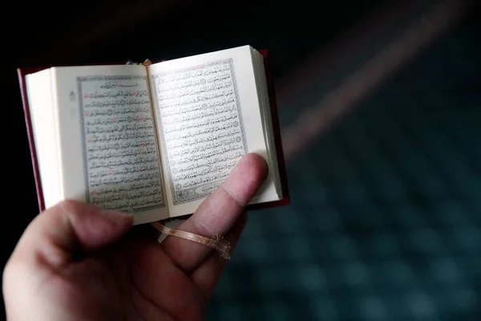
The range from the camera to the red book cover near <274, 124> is 28.9 centimeters.
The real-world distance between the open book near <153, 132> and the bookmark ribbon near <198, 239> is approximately 5.4 centimeters.
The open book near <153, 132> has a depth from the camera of 27.2 centimeters.
